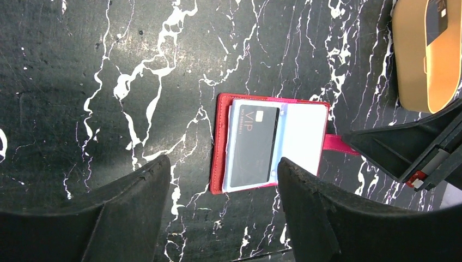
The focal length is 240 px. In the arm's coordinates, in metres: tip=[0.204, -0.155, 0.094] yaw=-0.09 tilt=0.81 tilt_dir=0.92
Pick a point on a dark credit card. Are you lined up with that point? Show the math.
Dark credit card: at (257, 124)
Going straight down, the gripper lands at: (181, 136)
Error right in the image ~ 0.077 m
Error up in the image ~ 0.007 m
Image right, in the arm's axes = (cos(yaw), sin(yaw)) = (cos(-0.09), sin(-0.09)) = (0.996, -0.090)
Image up, in the arm's axes = (-sin(yaw), cos(yaw)) = (0.090, 0.996)
Move = error right * image right + error up * image up = 0.077 * (0.996, -0.090) + 0.007 * (0.090, 0.996) = (0.077, 0.000) m
Goal = tip + move = (0.204, -0.155) + (0.077, 0.000) = (0.281, -0.155) m
Length of the move = sqrt(0.077**2 + 0.000**2) = 0.077 m
Lined up (within 0.02 m)? 0.077 >= 0.02, so no
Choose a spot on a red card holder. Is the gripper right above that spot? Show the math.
Red card holder: at (332, 144)
Going straight down, the gripper lands at: (181, 136)
Error right in the image ~ 0.202 m
Error up in the image ~ -0.031 m
Image right, in the arm's axes = (cos(yaw), sin(yaw)) = (cos(-0.09), sin(-0.09)) = (0.996, -0.090)
Image up, in the arm's axes = (-sin(yaw), cos(yaw)) = (0.090, 0.996)
Move = error right * image right + error up * image up = 0.202 * (0.996, -0.090) + (-0.031) * (0.090, 0.996) = (0.198, -0.049) m
Goal = tip + move = (0.204, -0.155) + (0.198, -0.049) = (0.402, -0.204) m
Length of the move = sqrt(0.198**2 + (-0.049)**2) = 0.204 m
Lined up (within 0.02 m)? 0.204 >= 0.02, so no
